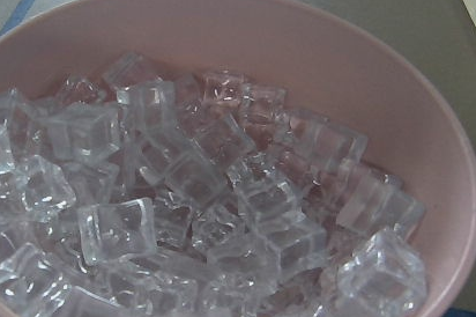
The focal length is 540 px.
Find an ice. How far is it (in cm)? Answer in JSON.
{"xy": [116, 231], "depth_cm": 20.7}
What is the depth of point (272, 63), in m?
0.28
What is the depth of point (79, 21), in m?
0.26
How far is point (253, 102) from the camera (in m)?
0.28
